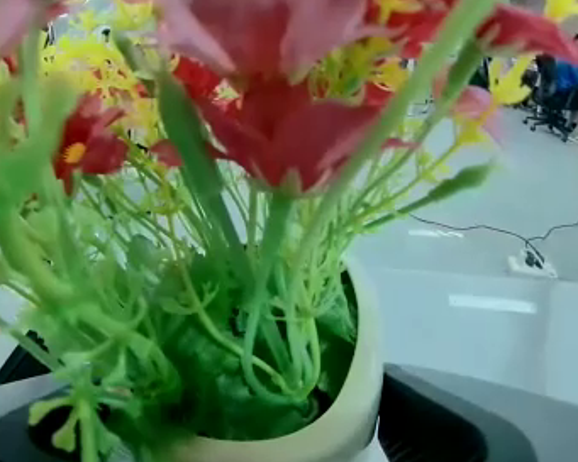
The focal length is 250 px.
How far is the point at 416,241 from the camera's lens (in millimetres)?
940

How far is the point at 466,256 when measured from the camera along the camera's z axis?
2.790ft

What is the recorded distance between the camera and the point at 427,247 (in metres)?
0.904

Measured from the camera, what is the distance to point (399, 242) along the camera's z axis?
0.943m

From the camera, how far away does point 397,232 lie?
3.254 ft

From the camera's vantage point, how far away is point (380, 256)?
88.6 centimetres
